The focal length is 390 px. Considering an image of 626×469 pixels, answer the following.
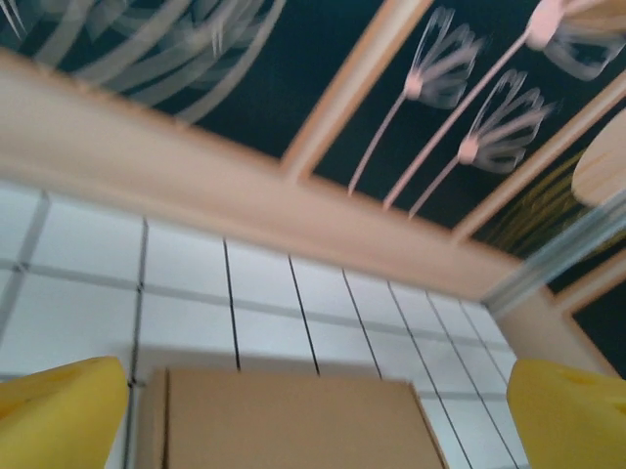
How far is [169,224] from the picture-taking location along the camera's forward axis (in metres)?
0.47

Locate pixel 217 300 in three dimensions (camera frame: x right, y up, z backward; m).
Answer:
(-0.104, -0.071, -0.430)

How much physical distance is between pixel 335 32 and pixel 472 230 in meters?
0.44

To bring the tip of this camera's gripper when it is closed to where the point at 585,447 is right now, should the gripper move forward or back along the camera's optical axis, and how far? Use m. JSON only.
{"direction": "back", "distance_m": 0.024}

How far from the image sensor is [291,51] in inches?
15.61

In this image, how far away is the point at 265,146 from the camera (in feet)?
1.53

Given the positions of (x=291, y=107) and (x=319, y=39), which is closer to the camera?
(x=319, y=39)

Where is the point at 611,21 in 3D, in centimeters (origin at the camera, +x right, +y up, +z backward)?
(35.6, 25.6, -45.6)

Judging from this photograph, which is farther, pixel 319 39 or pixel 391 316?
pixel 391 316

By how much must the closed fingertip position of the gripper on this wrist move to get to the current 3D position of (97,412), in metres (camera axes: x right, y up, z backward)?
(-0.048, -0.004, 0.011)

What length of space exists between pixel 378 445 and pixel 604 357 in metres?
0.57

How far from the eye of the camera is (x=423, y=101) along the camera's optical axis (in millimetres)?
474

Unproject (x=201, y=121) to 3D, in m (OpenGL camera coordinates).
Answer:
(-0.122, 0.127, -0.426)

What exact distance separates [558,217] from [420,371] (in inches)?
16.56

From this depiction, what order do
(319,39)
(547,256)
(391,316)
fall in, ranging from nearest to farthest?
(319,39) → (391,316) → (547,256)

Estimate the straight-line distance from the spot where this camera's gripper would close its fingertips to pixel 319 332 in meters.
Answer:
0.40

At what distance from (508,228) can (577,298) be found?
0.692 ft

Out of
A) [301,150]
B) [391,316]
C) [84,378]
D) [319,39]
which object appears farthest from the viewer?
[391,316]

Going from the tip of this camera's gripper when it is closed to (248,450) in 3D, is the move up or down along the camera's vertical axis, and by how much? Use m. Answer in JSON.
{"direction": "down", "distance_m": 0.124}

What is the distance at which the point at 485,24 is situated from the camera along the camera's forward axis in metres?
0.42

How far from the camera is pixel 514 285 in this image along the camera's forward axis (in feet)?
2.71

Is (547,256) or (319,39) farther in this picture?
(547,256)

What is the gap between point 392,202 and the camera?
587 millimetres

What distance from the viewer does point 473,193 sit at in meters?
0.62

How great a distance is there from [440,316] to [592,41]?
0.45 metres

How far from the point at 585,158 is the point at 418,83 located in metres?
0.36

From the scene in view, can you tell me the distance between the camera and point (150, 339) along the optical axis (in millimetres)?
355
